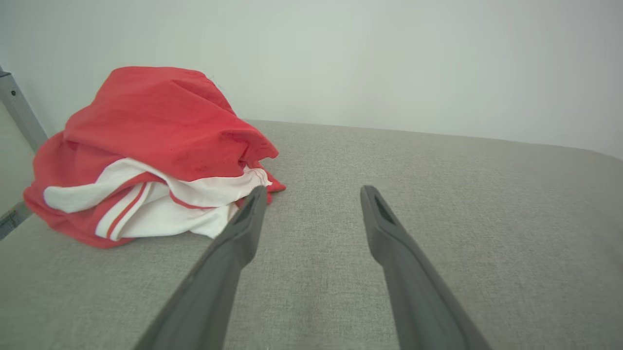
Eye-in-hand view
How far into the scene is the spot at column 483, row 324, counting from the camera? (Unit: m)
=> about 0.171 meters
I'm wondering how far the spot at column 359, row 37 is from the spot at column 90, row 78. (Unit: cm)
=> about 67.3 centimeters
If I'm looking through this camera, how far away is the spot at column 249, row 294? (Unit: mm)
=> about 178 millimeters
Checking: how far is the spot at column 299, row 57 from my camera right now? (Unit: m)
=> about 0.536 meters
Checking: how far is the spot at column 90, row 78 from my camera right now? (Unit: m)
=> about 0.569 meters
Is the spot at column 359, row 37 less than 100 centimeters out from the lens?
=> yes
